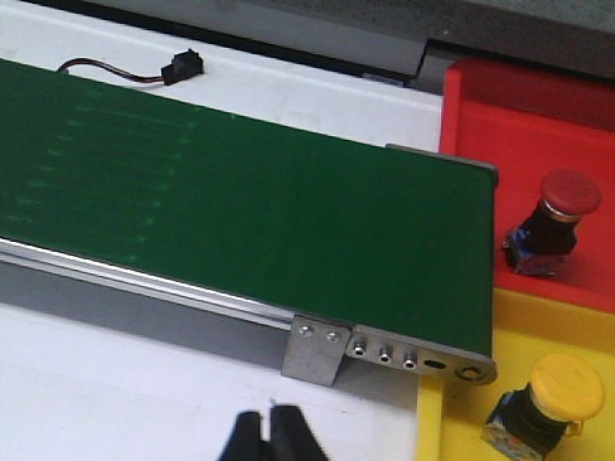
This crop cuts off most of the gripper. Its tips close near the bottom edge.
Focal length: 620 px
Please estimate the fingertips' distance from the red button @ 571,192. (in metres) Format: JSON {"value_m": 0.355}
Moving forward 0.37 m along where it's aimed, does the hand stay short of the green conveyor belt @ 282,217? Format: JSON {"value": false}
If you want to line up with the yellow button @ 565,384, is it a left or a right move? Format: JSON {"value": "right"}
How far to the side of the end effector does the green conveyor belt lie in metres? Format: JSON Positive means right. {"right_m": 0.007}
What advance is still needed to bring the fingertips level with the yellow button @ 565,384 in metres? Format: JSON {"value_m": 0.184}
